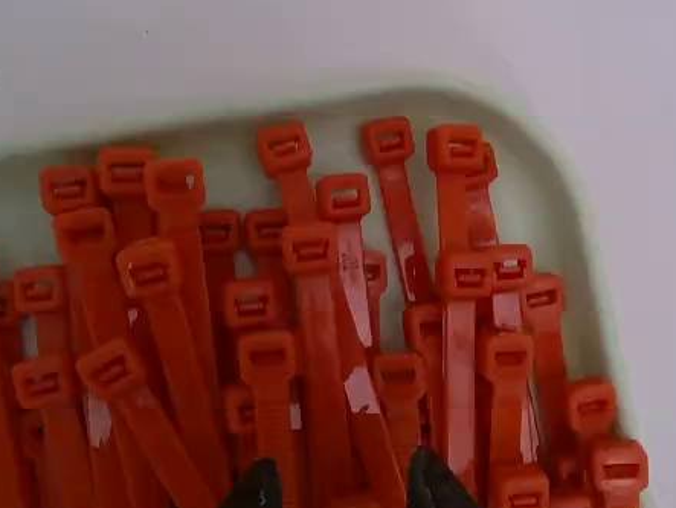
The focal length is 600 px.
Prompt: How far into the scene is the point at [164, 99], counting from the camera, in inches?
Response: 4.7 in

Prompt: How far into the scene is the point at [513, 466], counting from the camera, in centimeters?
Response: 10.8 cm

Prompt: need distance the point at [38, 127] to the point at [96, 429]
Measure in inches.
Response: 2.3 in

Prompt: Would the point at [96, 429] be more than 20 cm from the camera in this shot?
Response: nope

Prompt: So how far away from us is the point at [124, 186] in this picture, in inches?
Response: 4.0 in

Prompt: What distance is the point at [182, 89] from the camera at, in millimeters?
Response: 120 mm

